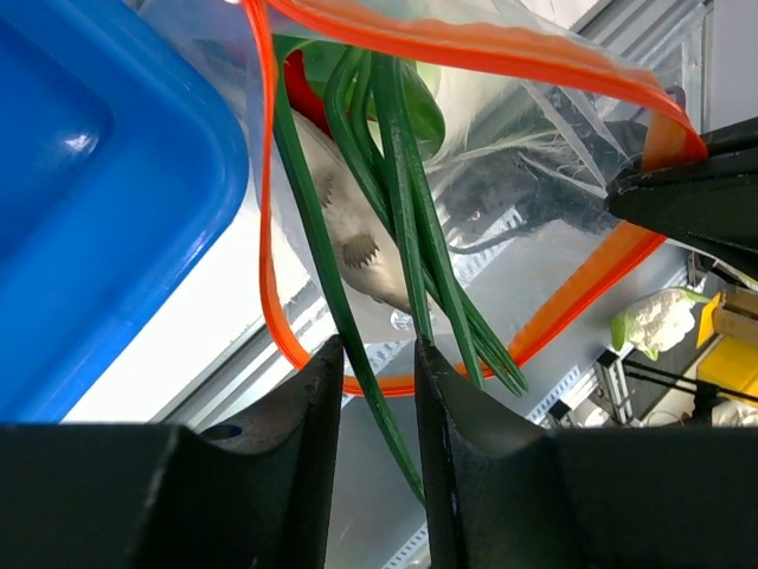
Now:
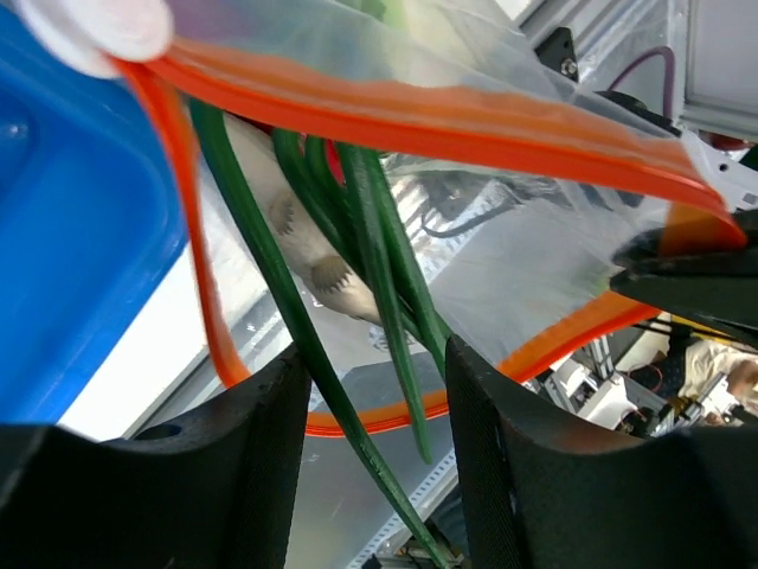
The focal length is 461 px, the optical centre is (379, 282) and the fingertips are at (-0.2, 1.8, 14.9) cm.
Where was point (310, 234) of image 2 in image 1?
[345, 211]
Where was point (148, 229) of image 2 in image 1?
[208, 191]
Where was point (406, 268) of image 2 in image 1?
[429, 224]
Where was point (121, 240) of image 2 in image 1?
[181, 205]
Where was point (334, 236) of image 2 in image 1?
[370, 192]
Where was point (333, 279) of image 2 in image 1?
[362, 254]
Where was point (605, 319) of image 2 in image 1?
[608, 269]
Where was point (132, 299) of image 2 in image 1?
[187, 255]
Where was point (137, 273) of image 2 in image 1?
[195, 232]
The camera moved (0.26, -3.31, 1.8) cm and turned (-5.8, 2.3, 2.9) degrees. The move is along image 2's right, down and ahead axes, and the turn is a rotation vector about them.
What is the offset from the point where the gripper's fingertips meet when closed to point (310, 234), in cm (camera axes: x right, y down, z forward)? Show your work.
In image 1: (345, 211)
Lens distortion: small
With the camera's turn undone = (345, 211) rotated by (5.8, -2.3, -2.9) degrees = (321, 164)
Shift in y = 164 - 234 = -70 px
Pixels from centre = 164 - 282 = -118 px
Depth = (focal length · move down - pixels from centre · move ahead) / shift = (461 · (-3.31) - (-118) · 1.8) / (-70) = (-1525.91 - (-212.4)) / (-70) = -1313.51 / (-70) = 18.8 cm
Right of the camera = (x - centre x) · depth / focal length = (310 - 379) · 18.8 / 461 = -2.8 cm
Down from the camera = (y - centre y) · depth / focal length = (234 - 282) · 18.8 / 461 = -2.0 cm
From the fingertips = (right, down, depth) - fingertips = (-2.8, -2.0, 18.8) - (-0.2, 1.8, 14.9) = (-2.6, -3.8, 3.9) cm
Between the fingers? no
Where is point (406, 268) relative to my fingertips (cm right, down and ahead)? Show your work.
In image 1: (429, 224)
Lens distortion: small
With the camera's turn undone = (429, 224) rotated by (5.8, -2.3, -2.9) degrees = (407, 174)
Shift in y = 174 - 268 = -94 px
Pixels from centre = 174 - 282 = -108 px
Depth = (focal length · move down - pixels from centre · move ahead) / shift = (461 · (-3.31) - (-108) · 1.8) / (-94) = (-1525.91 - (-194.4)) / (-94) = -1331.51 / (-94) = 14.2 cm
Right of the camera = (x - centre x) · depth / focal length = (406 - 379) · 14.2 / 461 = 0.8 cm
Down from the camera = (y - centre y) · depth / focal length = (268 - 282) · 14.2 / 461 = -0.4 cm
From the fingertips = (right, down, depth) - fingertips = (0.8, -0.4, 14.2) - (-0.2, 1.8, 14.9) = (1.0, -2.2, -0.7) cm
Between the fingers? no
